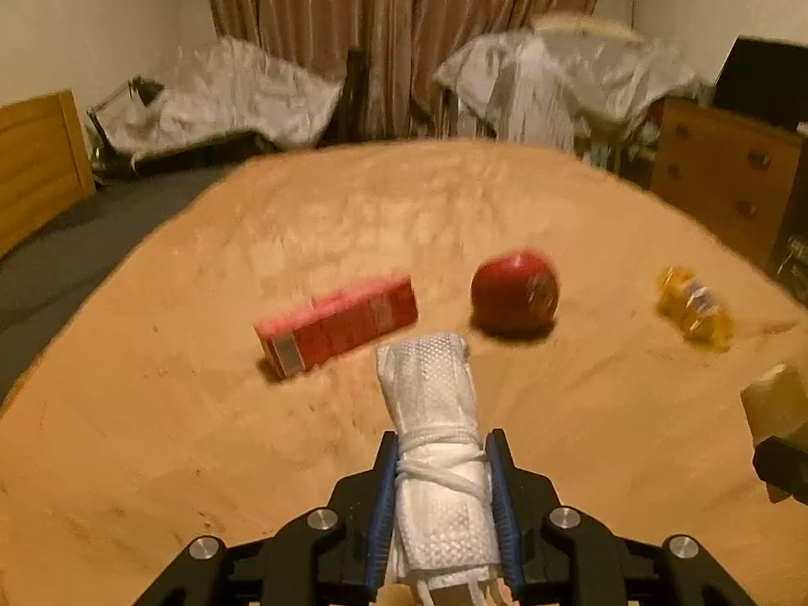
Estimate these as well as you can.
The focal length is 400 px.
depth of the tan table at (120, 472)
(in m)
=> Approx. 0.203 m
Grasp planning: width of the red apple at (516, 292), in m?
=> Approx. 0.075 m
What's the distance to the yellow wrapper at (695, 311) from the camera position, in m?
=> Approx. 0.320 m
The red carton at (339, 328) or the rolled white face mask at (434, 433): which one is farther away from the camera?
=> The red carton
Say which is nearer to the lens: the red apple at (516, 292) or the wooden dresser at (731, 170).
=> The red apple
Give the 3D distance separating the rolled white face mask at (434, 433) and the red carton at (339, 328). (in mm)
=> Approx. 217 mm
